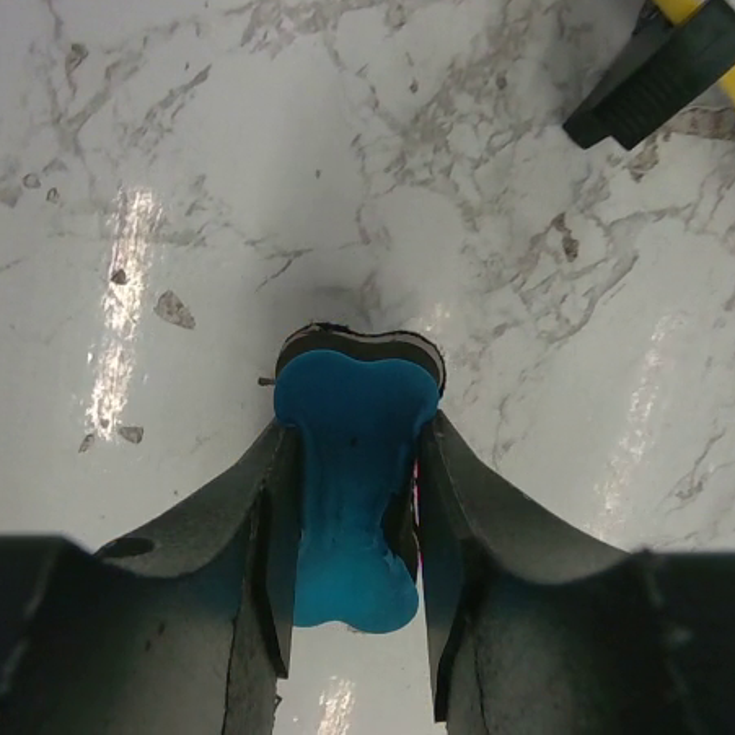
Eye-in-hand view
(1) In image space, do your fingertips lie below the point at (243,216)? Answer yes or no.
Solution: Yes.
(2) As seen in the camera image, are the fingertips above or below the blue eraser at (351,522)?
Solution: Above.
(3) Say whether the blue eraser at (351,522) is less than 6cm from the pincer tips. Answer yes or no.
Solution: Yes.
